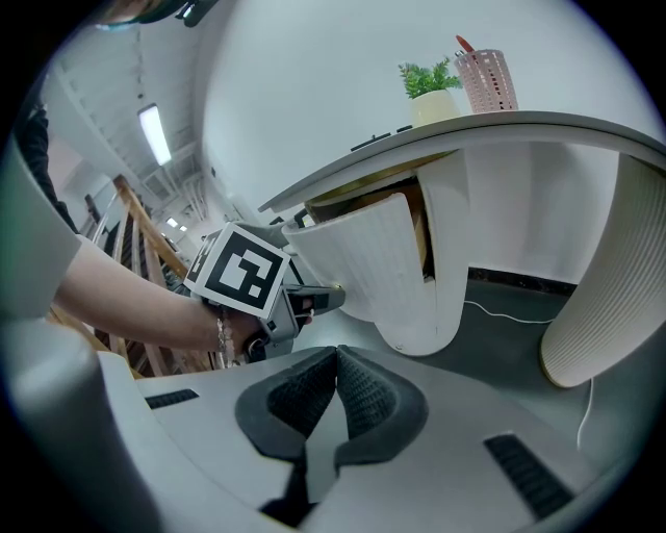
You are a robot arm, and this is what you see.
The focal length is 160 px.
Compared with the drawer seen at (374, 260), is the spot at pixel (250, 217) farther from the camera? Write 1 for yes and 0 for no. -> 1
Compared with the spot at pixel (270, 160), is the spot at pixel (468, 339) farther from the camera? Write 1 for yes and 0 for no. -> 0
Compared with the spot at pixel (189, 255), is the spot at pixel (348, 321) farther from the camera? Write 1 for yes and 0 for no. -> 0
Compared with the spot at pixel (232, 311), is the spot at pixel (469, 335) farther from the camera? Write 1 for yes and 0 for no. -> 1
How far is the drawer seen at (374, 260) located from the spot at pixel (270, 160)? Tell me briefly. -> Somewhere around 1434 millimeters.
